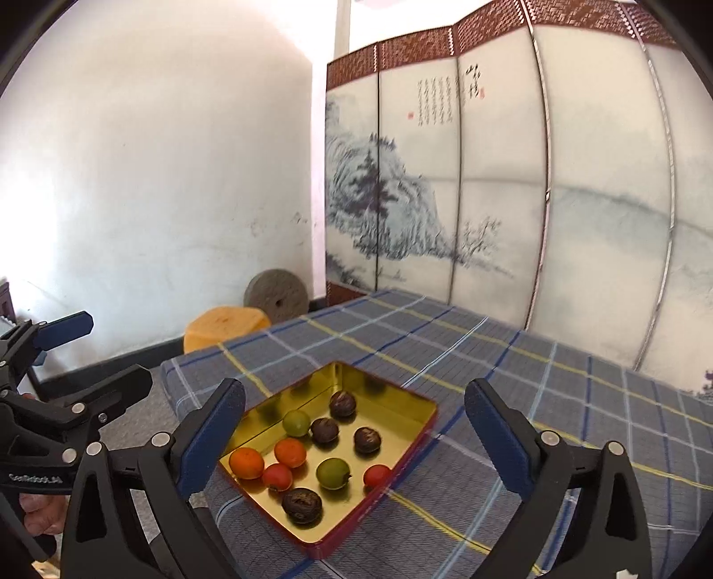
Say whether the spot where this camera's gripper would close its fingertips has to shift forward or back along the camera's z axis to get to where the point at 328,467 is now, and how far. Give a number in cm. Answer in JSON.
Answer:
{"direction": "forward", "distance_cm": 11.7}

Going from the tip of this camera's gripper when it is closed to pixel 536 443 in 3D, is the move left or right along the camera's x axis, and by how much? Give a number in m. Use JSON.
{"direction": "right", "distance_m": 0.053}

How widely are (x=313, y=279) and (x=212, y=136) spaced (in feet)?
4.15

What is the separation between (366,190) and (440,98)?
69.7 cm

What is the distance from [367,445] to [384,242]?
1345mm

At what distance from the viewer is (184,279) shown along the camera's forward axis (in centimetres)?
140.5

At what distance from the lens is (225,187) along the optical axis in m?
1.41

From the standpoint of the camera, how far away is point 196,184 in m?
1.28

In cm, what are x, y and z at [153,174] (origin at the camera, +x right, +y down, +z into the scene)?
(-110.9, -71.2, 108.5)

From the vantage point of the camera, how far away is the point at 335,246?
183.5 cm

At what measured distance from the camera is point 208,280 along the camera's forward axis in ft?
4.96

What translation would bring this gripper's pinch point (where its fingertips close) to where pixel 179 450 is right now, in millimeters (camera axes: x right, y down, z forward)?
(-51, 6, -71)

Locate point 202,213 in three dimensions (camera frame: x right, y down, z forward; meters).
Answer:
(-0.892, -0.528, 1.365)

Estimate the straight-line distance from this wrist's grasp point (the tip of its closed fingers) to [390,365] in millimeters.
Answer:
367

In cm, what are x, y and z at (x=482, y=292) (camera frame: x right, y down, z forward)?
(54.8, -4.6, 109.2)

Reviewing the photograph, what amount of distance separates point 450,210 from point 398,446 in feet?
3.78

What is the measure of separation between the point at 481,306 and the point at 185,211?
1625 mm

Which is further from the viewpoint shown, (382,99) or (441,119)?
(382,99)

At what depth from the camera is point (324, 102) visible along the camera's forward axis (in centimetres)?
152.4

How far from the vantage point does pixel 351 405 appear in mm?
357

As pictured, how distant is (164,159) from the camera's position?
1096 millimetres

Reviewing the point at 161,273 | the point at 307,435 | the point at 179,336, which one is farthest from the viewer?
the point at 179,336

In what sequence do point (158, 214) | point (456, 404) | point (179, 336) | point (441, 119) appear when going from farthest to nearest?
1. point (179, 336)
2. point (158, 214)
3. point (441, 119)
4. point (456, 404)

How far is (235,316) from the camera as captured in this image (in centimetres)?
102.9

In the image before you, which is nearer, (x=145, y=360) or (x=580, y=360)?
(x=580, y=360)

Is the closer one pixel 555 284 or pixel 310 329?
pixel 310 329

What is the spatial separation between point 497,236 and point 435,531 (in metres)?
1.04
